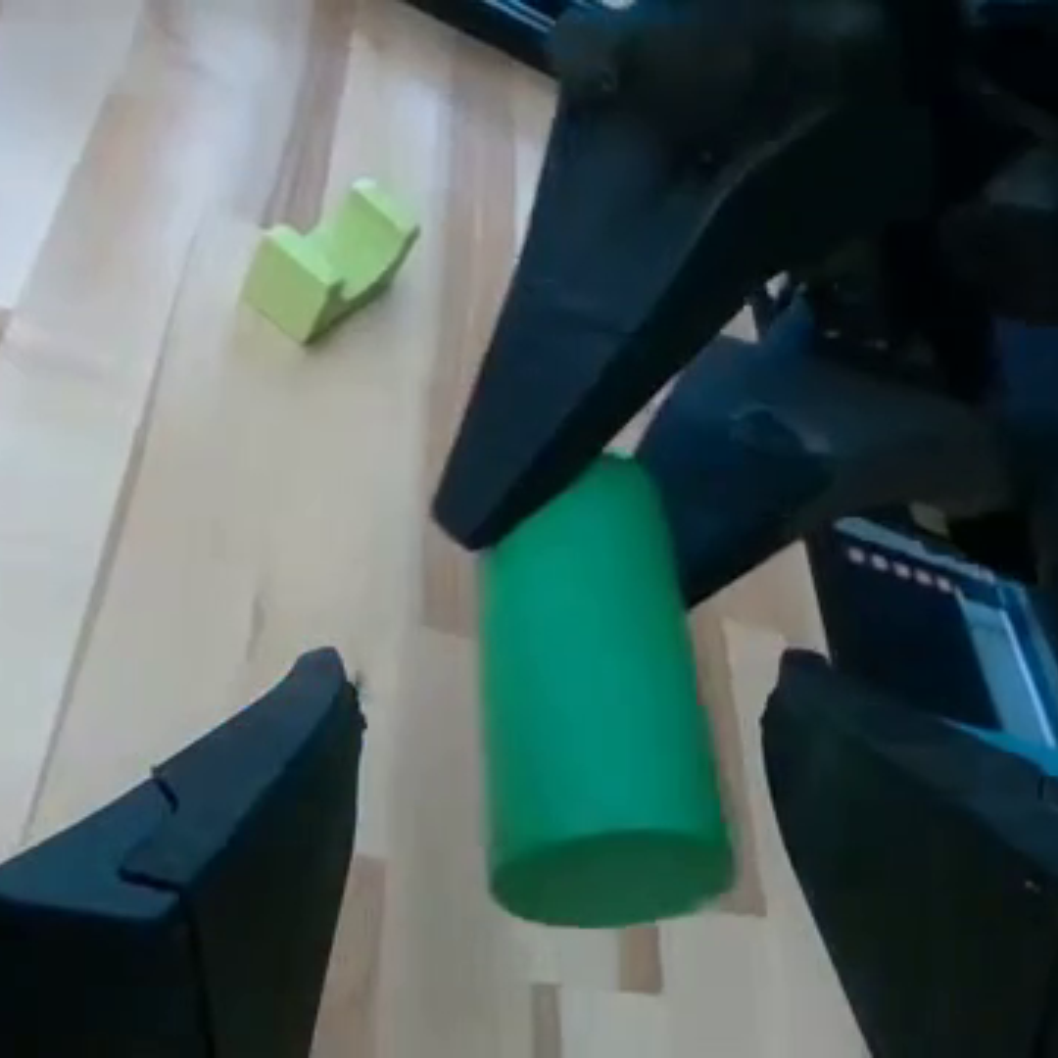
### Going sideways from the left border of the picture to the green cylinder @ 601,706, would the path cross the light green arch block @ 327,263's horizontal position? Format: JSON
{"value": "yes"}

### If the green cylinder @ 601,706 and the light green arch block @ 327,263 were towed in a line straight toward the camera, would the light green arch block @ 327,263 be in front? Format: JSON
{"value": "no"}

### After releasing the green cylinder @ 601,706, which way in the camera image should the wrist move to get to the light green arch block @ 327,263, right or left? Format: JSON
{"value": "left"}

### Were the two exactly the same model, which would appear tinier in this gripper's view, the green cylinder @ 601,706 or the light green arch block @ 327,263? Format: JSON
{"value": "the light green arch block"}

